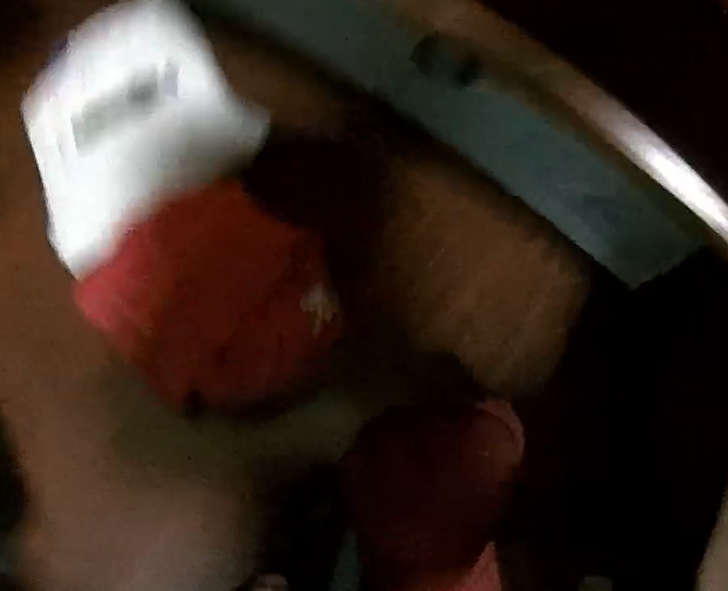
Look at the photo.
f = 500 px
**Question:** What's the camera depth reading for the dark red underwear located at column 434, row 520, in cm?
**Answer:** Roughly 8.8 cm

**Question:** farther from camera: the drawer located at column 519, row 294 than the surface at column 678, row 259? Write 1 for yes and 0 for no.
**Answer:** 1

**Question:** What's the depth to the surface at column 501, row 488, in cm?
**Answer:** Roughly 9.2 cm

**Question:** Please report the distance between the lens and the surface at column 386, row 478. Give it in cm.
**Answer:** Roughly 9.6 cm

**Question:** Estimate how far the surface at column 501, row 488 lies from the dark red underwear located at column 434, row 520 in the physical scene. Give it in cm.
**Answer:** Roughly 1.5 cm

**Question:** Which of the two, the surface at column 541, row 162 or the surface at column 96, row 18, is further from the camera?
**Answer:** The surface at column 96, row 18

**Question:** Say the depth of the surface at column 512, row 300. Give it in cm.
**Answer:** Roughly 17.3 cm

